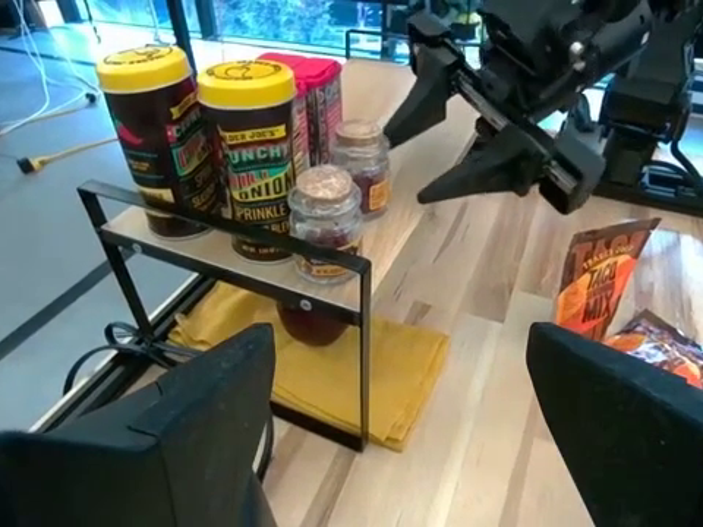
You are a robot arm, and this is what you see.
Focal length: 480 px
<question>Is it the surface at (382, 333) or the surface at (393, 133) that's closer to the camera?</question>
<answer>surface at (393, 133)</answer>
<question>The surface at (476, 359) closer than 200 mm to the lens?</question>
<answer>nope</answer>
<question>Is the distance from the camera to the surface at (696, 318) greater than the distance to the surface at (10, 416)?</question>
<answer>nope</answer>
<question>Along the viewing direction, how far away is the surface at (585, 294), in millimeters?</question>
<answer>396</answer>
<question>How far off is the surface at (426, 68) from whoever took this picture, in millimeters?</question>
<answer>339</answer>
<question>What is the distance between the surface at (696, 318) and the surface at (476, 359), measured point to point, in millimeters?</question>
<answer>230</answer>
